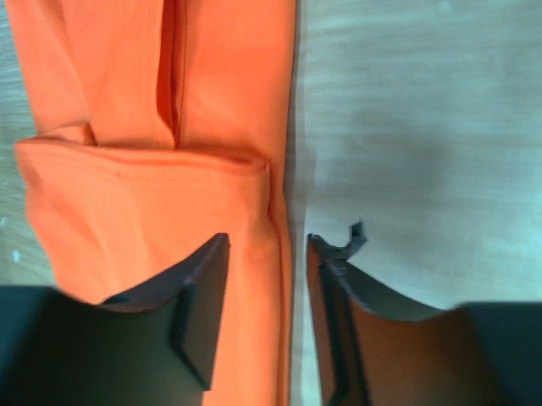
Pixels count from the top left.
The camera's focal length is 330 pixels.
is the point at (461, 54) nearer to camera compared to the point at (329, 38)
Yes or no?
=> Yes
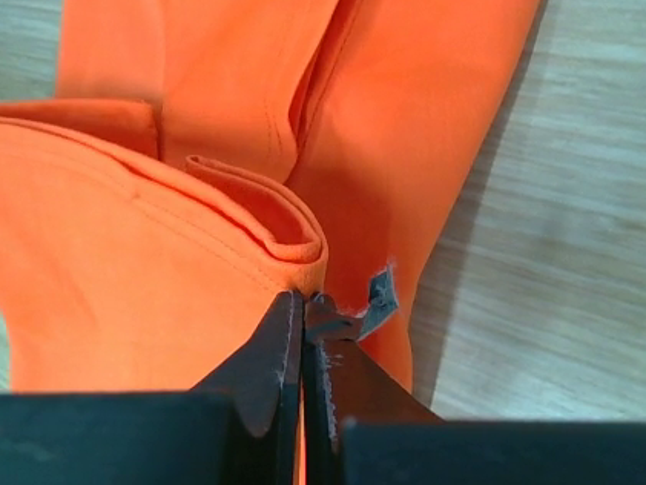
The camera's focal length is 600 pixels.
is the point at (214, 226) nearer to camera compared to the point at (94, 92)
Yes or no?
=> Yes
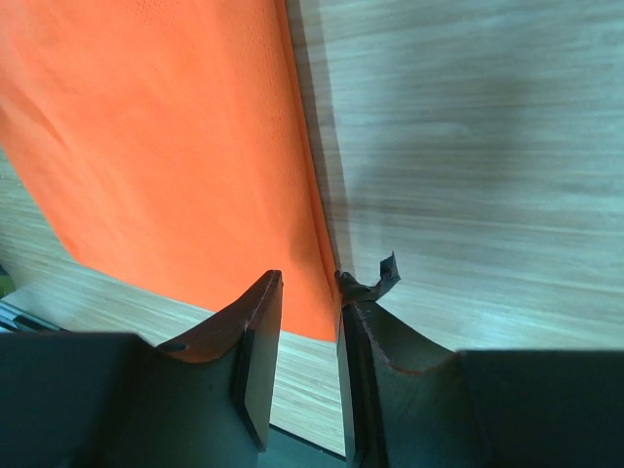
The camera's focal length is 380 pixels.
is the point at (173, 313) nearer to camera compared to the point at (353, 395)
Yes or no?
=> No
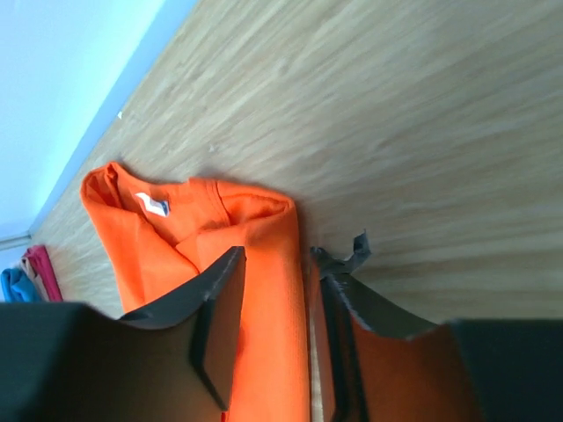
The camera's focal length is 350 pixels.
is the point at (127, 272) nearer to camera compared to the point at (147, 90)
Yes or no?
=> No
